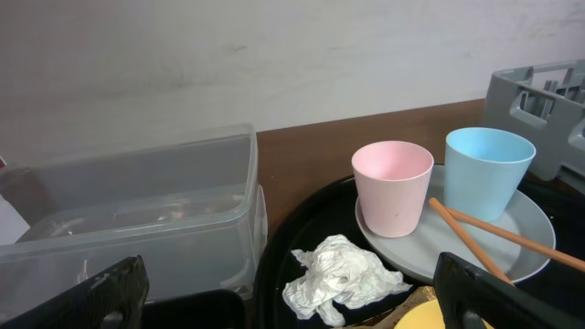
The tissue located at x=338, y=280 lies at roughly 24 cm from the camera.
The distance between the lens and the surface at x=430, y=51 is 58 cm.
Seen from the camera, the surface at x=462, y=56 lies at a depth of 59 cm.
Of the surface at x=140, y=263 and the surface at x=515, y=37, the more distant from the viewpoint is the surface at x=515, y=37.
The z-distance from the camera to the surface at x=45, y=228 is 40 cm.
